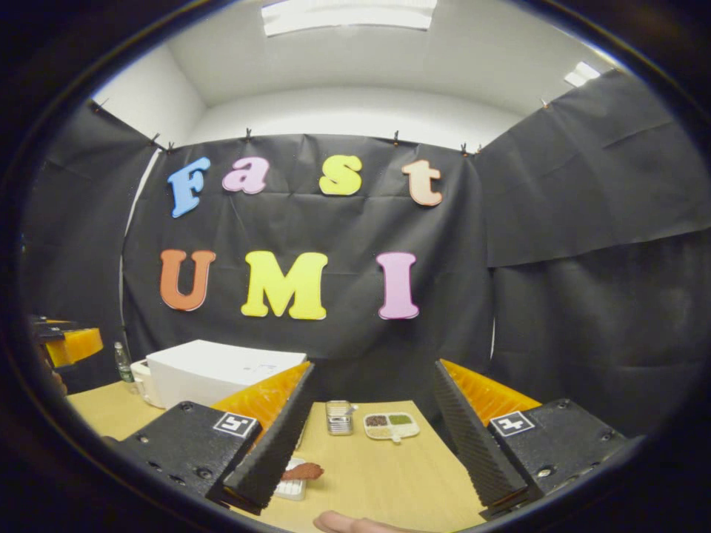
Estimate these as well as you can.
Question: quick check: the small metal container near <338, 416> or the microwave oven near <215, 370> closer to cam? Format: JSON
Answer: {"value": "microwave oven"}

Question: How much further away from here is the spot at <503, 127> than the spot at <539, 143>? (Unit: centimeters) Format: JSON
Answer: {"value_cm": 68.5}

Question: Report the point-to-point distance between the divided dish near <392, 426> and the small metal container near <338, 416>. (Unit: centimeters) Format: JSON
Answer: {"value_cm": 17.9}

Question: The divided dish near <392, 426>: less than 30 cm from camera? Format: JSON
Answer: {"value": false}

